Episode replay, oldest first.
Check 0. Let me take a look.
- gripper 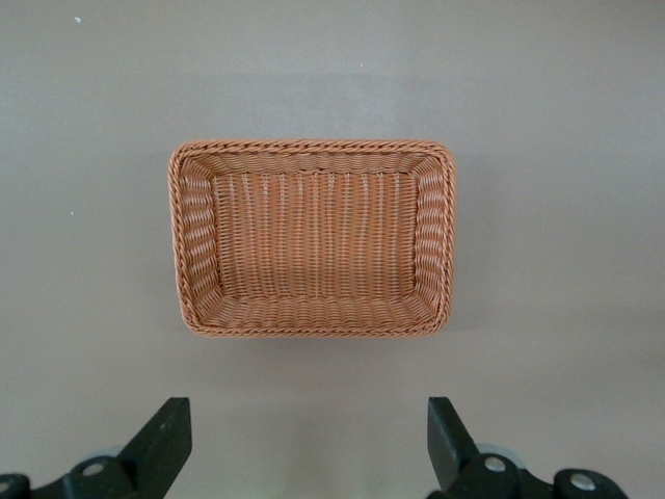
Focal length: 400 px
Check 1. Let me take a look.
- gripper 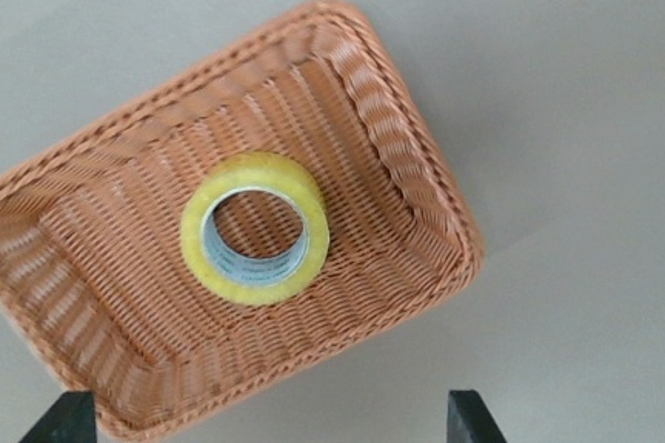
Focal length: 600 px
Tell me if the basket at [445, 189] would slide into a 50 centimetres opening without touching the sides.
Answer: yep
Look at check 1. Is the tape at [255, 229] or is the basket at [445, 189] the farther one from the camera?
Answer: the tape
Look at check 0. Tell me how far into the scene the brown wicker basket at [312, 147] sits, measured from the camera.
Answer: 46.9 centimetres
